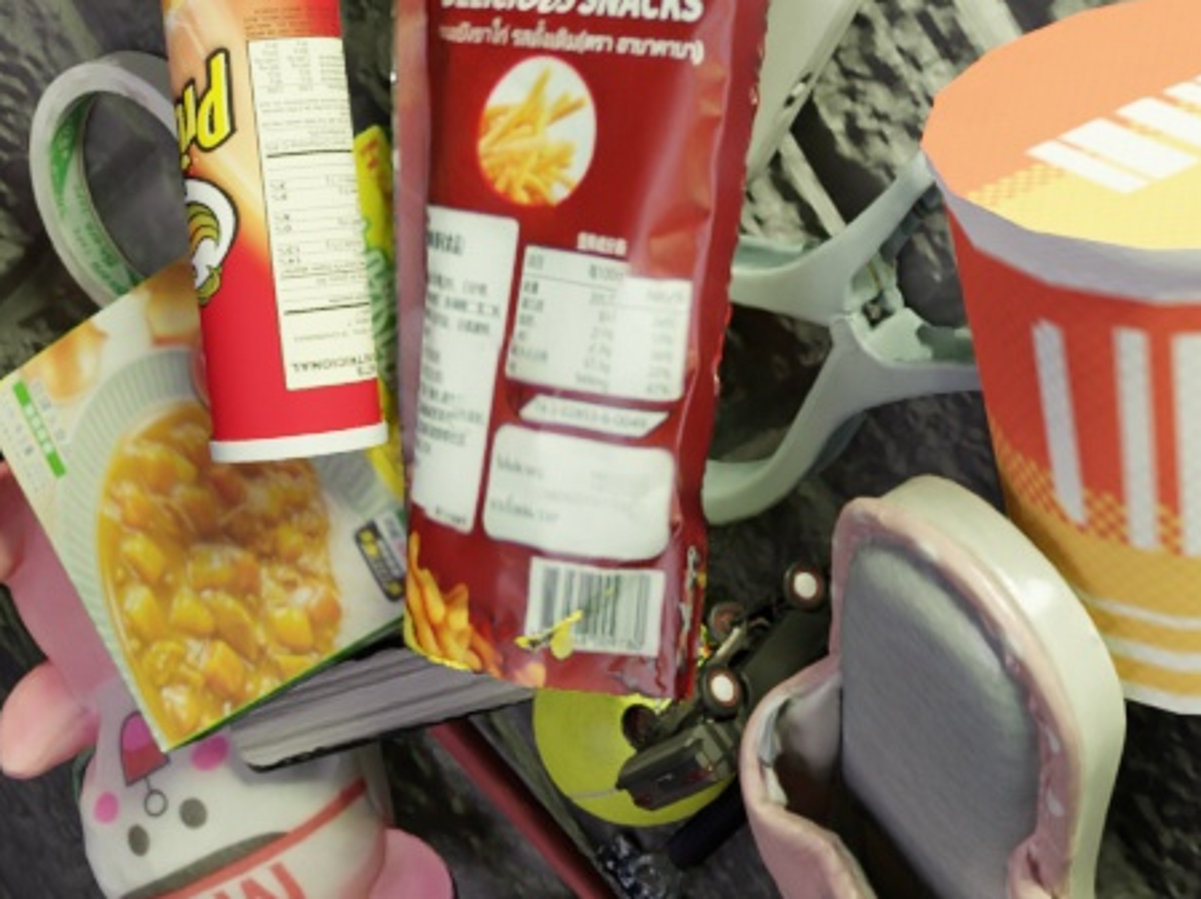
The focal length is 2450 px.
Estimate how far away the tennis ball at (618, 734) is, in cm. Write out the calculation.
Edges: (533, 737), (737, 737)
Physical size parallel to the image plane ≈ 6.1 cm
Apparent size = 737 − 533 = 204 px
Depth = focal length × physical size / apparent size = 2450 × 6.1 / 204 = 73.3 cm
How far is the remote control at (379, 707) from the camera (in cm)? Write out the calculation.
Edges: (238, 760), (521, 686)
Physical size parallel to the image plane ≈ 9.4 cm
Apparent size = √((521 − 238)² + (760 − 686)²) = 293 px
Depth = focal length × physical size / apparent size = 2450 × 9.4 / 293 = 78.6 cm
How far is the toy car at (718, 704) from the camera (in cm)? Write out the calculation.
Edges: (794, 565), (655, 811)
Physical size parallel to the image plane ≈ 7.9 cm
Apparent size = √((794 − 655)² + (811 − 565)²) = 283 px
Depth = focal length × physical size / apparent size = 2450 × 7.9 / 283 = 68.4 cm
